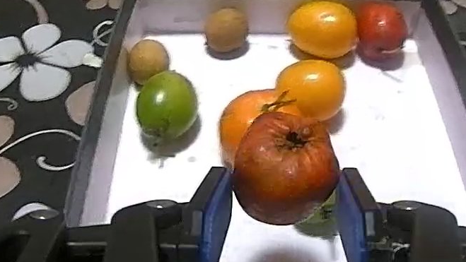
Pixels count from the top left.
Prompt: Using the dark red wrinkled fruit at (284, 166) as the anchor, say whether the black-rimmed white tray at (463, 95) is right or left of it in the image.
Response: Right.

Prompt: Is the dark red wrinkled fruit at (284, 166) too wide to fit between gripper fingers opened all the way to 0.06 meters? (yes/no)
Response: No.

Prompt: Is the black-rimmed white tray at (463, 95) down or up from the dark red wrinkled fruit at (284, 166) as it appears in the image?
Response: Up.

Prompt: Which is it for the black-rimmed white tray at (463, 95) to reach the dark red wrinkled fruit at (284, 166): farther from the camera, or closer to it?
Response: Closer.

